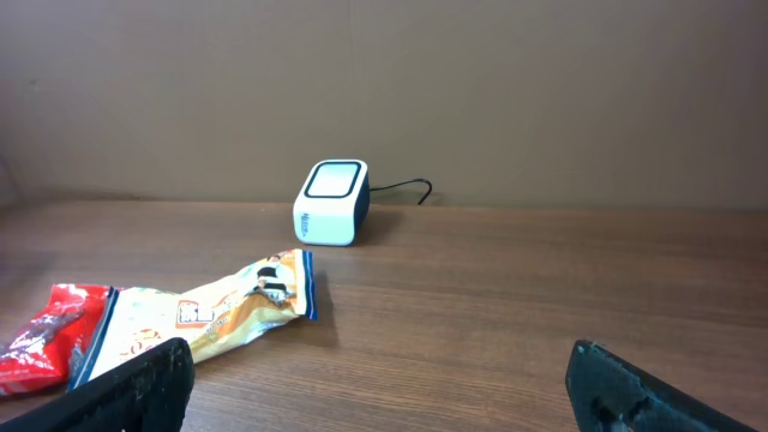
**Given the gripper's current pointing direction, how far ahead of the fingertips is the packet seen at x=222, y=313?
1. 21.5 centimeters 2. 35.1 centimeters**
1

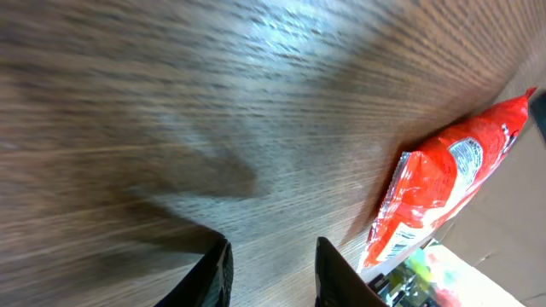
**Given the gripper's current pointing direction, how far ahead of the fingertips is the bag seen at x=442, y=171?
1. 6.2 centimeters 2. 3.9 centimeters 3. 9.8 centimeters 4. 15.5 centimeters**
1

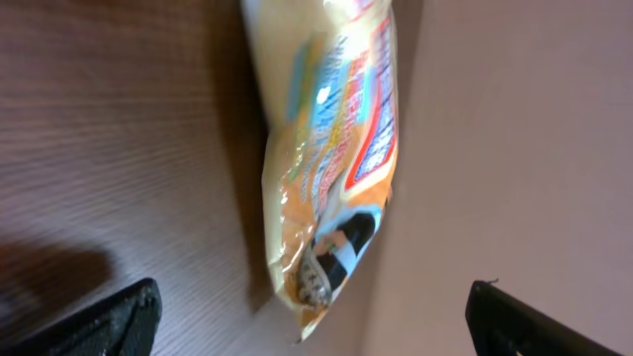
**Given the gripper's current pointing direction, how far ahead of the fingertips is the crinkled packet seen at x=321, y=40?
1. 4.2 centimeters 2. 2.9 centimeters**
1

